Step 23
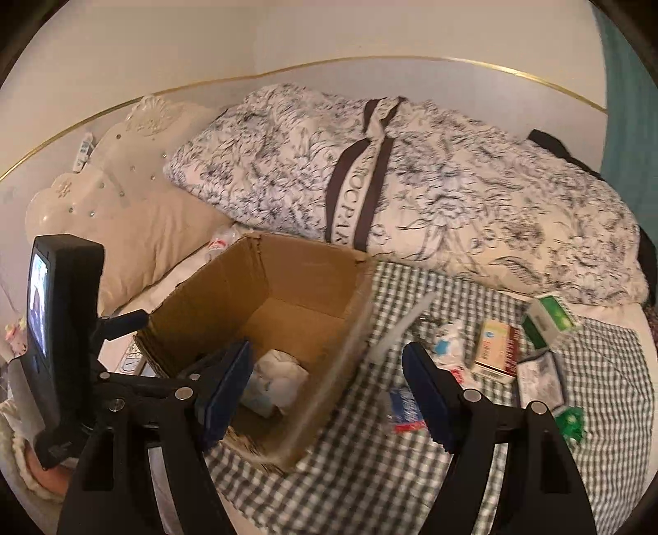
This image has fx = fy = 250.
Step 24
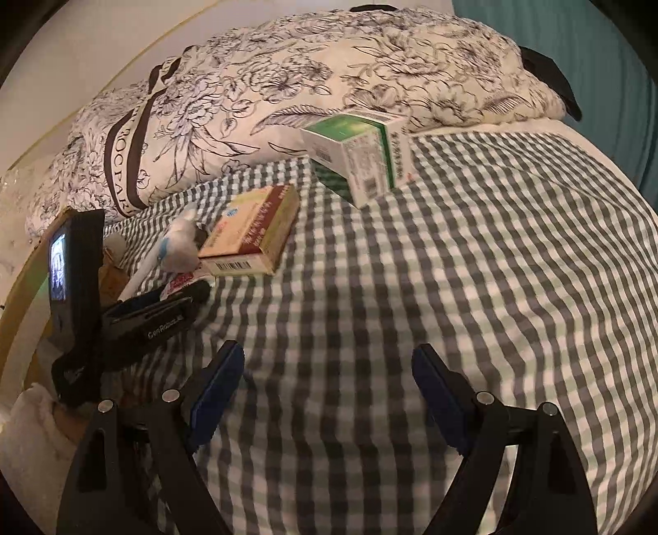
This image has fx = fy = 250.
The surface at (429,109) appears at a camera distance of 0.298 m.
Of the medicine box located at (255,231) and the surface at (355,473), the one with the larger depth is the medicine box located at (255,231).
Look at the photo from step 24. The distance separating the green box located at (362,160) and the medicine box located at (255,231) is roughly 0.112 m.
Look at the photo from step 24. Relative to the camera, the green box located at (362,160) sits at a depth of 0.208 m.
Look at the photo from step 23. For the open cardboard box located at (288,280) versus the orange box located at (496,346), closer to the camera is the orange box.
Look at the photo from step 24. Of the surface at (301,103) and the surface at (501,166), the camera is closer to the surface at (501,166).
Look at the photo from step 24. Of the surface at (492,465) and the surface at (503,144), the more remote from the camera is the surface at (503,144).
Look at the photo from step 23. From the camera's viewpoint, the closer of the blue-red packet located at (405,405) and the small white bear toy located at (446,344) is the blue-red packet.
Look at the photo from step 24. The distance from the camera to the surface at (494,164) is 0.224 m.
